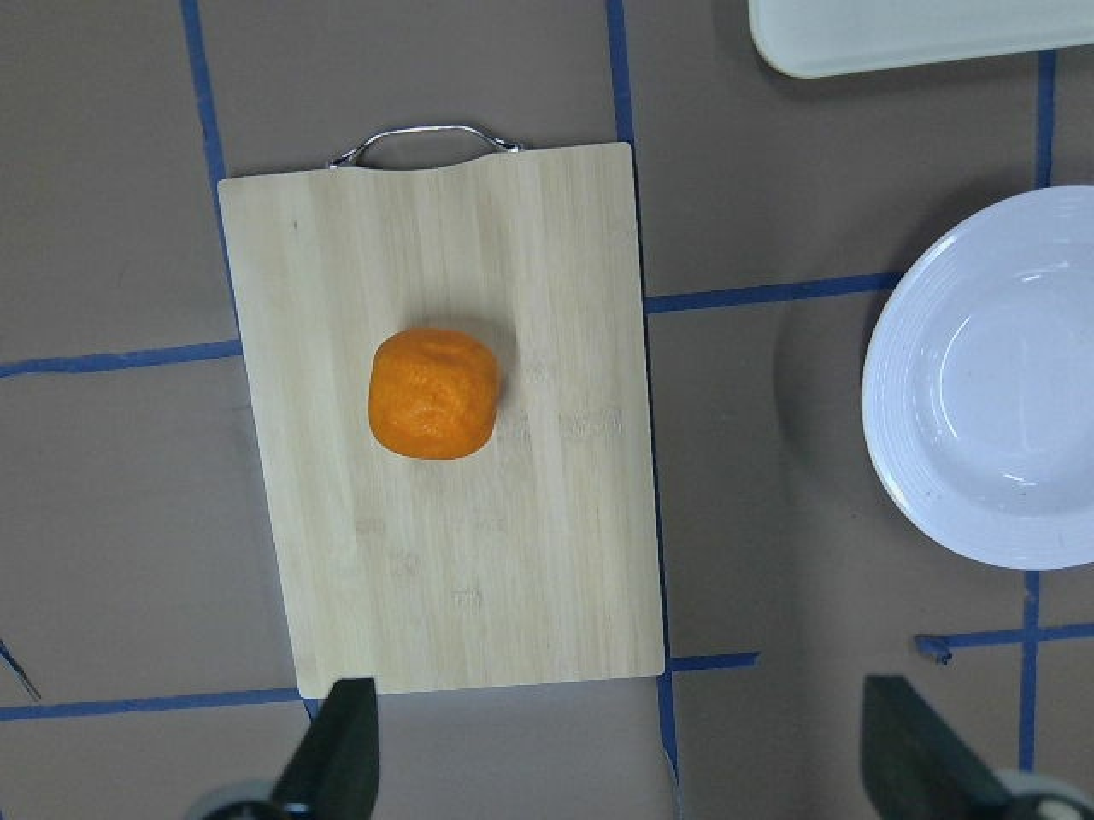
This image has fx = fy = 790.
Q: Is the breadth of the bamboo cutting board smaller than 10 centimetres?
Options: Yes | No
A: No
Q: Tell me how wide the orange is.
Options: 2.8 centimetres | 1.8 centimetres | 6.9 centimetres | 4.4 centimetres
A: 6.9 centimetres
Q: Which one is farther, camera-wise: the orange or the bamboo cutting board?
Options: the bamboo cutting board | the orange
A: the bamboo cutting board
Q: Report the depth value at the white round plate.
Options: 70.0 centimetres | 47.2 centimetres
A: 47.2 centimetres
